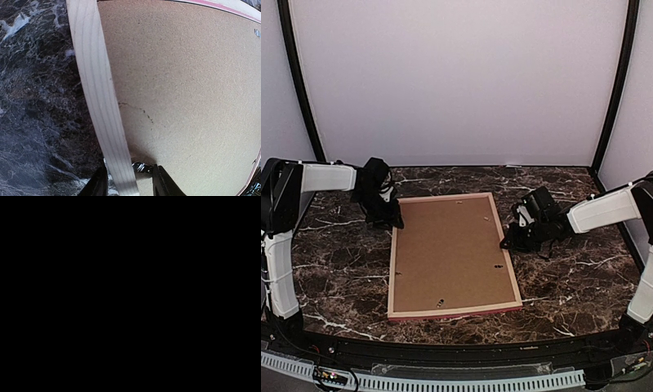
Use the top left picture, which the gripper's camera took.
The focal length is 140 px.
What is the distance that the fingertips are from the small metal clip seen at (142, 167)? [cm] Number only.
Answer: 1
